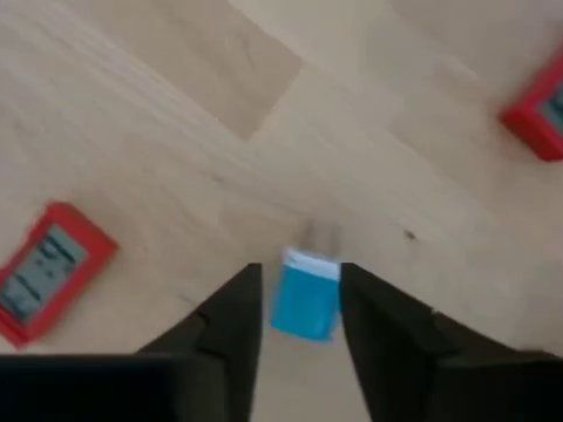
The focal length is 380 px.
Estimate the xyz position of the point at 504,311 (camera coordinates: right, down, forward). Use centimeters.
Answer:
(11.3, 5.1, 19.7)

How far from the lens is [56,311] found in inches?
6.62

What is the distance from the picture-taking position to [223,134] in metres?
0.183

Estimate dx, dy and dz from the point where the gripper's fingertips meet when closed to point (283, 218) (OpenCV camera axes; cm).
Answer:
(-0.5, -1.5, 7.7)

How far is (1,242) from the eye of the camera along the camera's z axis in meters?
0.175

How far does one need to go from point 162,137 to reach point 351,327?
131mm

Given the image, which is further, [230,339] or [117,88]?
[117,88]

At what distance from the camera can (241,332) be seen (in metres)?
0.067

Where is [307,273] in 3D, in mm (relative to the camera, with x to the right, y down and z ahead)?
(11, 26, 159)

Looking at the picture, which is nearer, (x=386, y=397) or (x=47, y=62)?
(x=386, y=397)

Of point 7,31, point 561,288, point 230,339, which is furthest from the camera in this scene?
point 561,288

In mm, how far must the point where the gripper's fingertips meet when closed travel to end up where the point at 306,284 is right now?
51

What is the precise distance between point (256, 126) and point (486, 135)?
0.114m

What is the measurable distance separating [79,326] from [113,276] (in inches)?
1.17

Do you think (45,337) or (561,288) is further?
(561,288)

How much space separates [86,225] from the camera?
174 mm

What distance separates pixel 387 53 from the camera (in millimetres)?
189

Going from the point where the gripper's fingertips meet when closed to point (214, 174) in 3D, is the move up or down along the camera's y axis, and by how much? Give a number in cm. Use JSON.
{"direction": "up", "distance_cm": 3.7}

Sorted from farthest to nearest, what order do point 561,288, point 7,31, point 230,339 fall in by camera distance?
point 561,288, point 7,31, point 230,339

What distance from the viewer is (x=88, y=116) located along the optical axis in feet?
0.581

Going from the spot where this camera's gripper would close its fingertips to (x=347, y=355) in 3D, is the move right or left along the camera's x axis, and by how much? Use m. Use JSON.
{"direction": "right", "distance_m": 0.028}

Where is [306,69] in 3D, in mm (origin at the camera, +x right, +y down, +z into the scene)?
(12, -69, 186)

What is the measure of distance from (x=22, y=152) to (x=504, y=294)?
0.247 m

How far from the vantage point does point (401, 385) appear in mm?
69

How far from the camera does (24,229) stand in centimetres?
17.6

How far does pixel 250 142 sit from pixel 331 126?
0.040m

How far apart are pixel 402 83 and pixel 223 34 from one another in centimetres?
9.1
